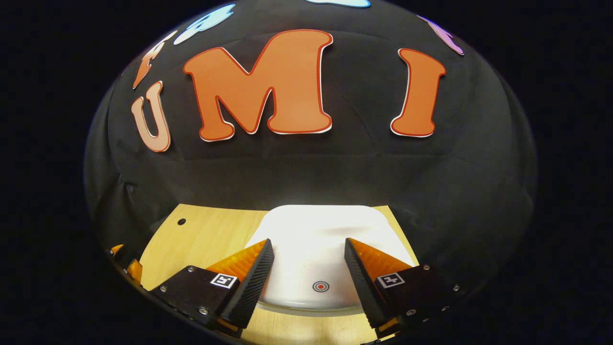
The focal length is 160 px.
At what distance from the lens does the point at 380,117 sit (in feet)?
1.027

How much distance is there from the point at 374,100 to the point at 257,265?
38.2cm

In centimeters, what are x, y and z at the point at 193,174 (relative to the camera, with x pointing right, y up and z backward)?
(-42.4, 1.4, -46.0)

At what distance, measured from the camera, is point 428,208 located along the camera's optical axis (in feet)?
1.623

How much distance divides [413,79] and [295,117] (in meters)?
0.315

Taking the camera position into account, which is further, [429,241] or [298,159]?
[429,241]

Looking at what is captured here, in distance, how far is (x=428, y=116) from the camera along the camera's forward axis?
28.6cm

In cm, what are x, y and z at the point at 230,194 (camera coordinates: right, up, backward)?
(-29.8, -7.6, -54.1)

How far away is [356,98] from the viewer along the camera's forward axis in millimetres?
284

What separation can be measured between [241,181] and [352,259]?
1.493ft

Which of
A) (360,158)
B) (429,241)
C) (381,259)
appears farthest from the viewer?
(429,241)

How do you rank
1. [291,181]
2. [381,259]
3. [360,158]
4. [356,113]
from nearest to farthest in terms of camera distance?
[381,259]
[356,113]
[360,158]
[291,181]

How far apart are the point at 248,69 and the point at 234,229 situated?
0.601m

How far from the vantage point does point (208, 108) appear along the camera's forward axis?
0.286 metres

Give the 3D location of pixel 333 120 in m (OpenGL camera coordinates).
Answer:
(0.058, 0.148, -0.325)

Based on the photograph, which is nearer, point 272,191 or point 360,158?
point 360,158

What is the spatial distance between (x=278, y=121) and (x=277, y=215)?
23.0 cm

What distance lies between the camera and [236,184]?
494 mm

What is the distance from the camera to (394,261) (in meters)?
0.090

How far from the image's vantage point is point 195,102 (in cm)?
26.9

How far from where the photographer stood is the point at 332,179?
0.463m

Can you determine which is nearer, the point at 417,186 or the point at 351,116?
the point at 351,116

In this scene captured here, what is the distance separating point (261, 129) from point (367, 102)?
0.850 feet
